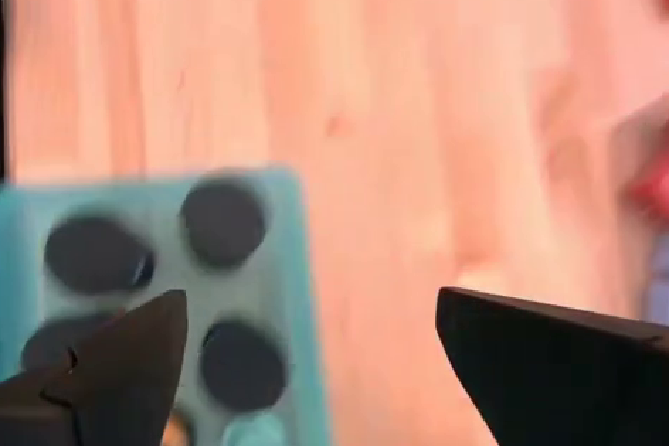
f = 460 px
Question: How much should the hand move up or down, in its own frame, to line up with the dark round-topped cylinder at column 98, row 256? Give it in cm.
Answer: 3.6 centimeters down.

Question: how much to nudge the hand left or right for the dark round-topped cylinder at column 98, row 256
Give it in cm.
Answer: 9.8 centimeters to the left.

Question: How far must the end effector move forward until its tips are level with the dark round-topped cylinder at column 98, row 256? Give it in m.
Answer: 0.113 meters.

